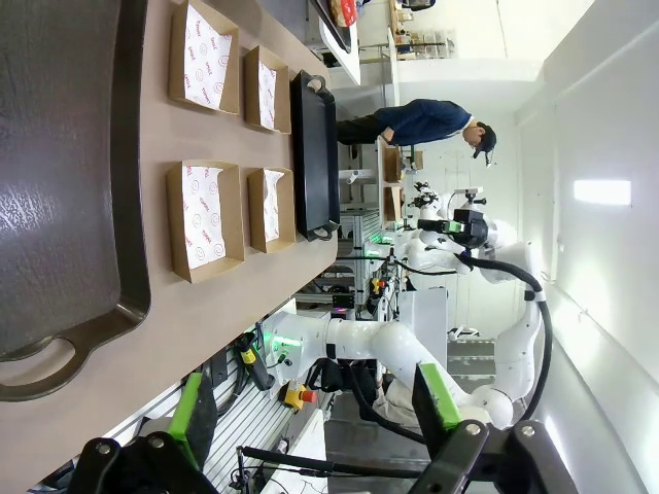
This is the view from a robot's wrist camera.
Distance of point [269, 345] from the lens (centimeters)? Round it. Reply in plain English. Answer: The z-distance from the camera to point [269, 345] is 100 cm.
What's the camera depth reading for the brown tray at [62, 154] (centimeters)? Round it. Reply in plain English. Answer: The brown tray at [62, 154] sits 26 cm from the camera.
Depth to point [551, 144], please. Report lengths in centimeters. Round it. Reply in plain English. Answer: From where the picture was taken, point [551, 144] is about 334 cm away.
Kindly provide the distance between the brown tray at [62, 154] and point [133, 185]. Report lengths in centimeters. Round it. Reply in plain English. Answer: A string stretched from the brown tray at [62, 154] to point [133, 185] would measure 8 cm.
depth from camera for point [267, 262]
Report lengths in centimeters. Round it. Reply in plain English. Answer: In camera coordinates, point [267, 262] has a depth of 70 cm.
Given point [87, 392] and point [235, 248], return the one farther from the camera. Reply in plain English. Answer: Between point [235, 248] and point [87, 392], the one that lies farther from the camera is point [235, 248].
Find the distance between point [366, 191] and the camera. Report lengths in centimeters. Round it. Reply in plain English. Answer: Looking through the camera, point [366, 191] is about 290 cm away.
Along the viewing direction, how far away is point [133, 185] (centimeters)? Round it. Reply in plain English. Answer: The distance from the camera to point [133, 185] comes out to 33 cm.
